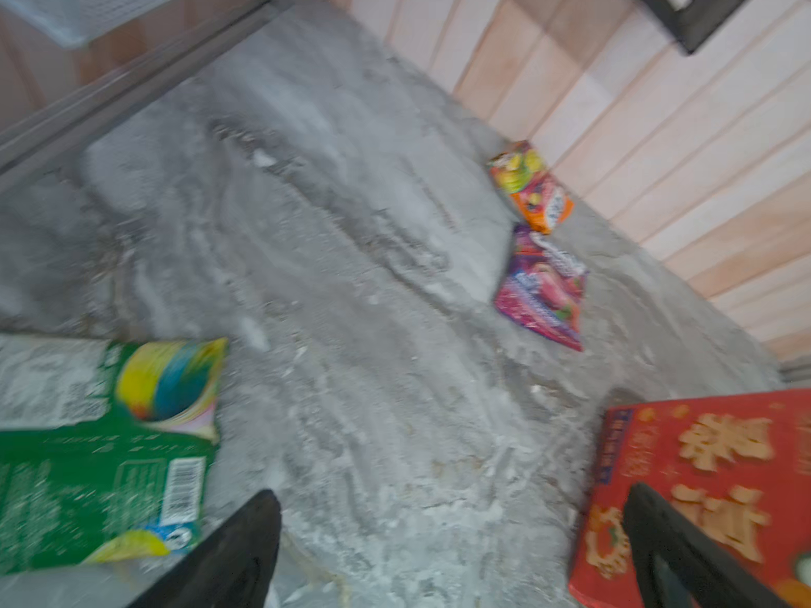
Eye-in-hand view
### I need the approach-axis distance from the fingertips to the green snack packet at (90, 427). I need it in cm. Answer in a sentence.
The remaining forward travel before the fingers are even with the green snack packet at (90, 427) is 10.4 centimetres.

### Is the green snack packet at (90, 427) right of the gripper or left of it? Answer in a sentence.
Measured against the claw, the green snack packet at (90, 427) lies left.

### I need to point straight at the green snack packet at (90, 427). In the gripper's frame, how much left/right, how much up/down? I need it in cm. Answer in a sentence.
The alignment correction needed for the green snack packet at (90, 427) in the gripper's own frame is 22.4 centimetres left and 7.3 centimetres down.

